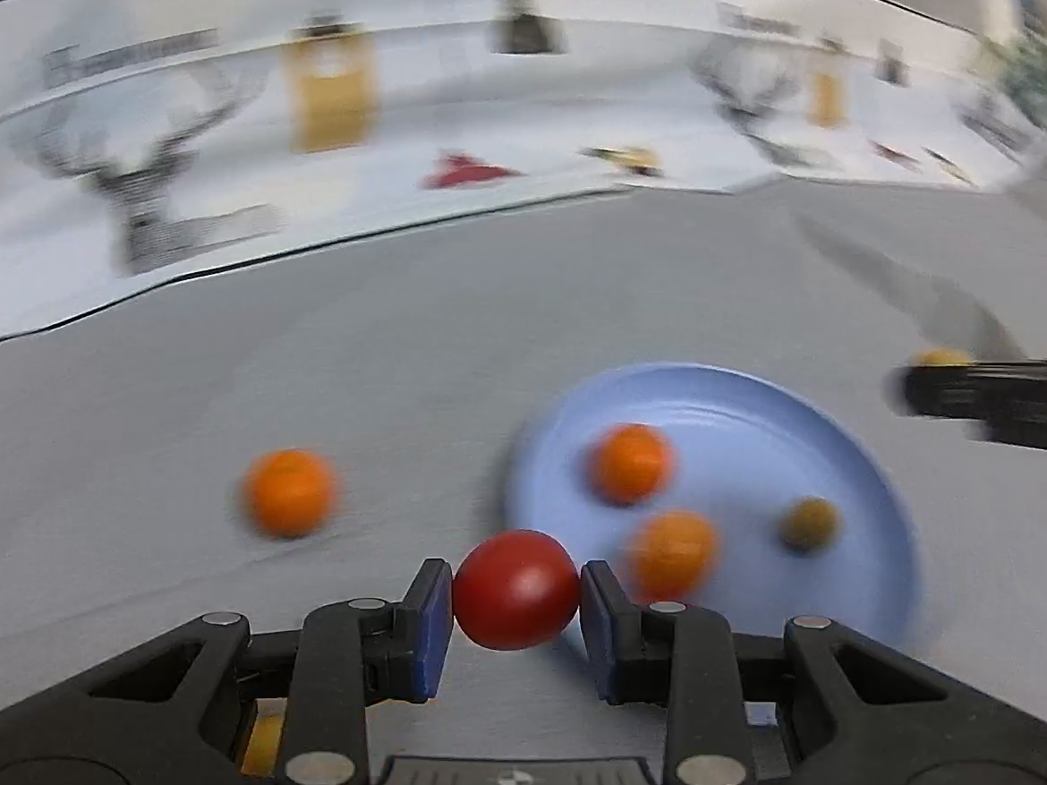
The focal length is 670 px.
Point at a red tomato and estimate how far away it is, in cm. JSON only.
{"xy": [515, 590], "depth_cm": 13.9}
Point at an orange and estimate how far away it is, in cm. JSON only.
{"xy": [629, 465], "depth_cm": 30.2}
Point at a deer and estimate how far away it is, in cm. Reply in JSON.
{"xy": [137, 194], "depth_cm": 41.2}
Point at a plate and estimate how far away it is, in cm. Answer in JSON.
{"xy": [753, 448], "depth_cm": 34.3}
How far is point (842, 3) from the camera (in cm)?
65.6
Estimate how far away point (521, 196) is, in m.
0.50
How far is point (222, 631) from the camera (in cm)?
8.7
